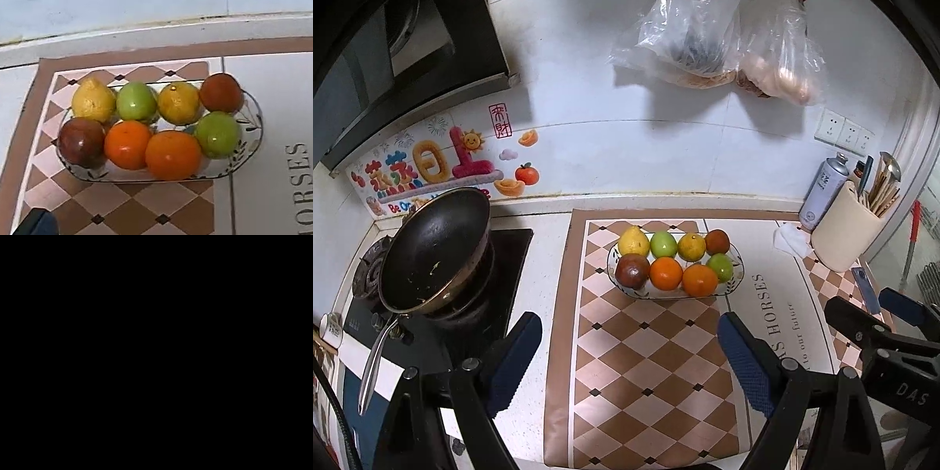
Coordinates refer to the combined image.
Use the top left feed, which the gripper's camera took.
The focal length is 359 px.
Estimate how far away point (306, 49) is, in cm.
56.6
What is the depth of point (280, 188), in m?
0.423
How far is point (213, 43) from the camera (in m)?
0.594
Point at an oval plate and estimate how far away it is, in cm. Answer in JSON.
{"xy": [255, 118], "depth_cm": 46.1}
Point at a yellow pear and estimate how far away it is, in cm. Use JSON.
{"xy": [94, 99], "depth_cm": 45.9}
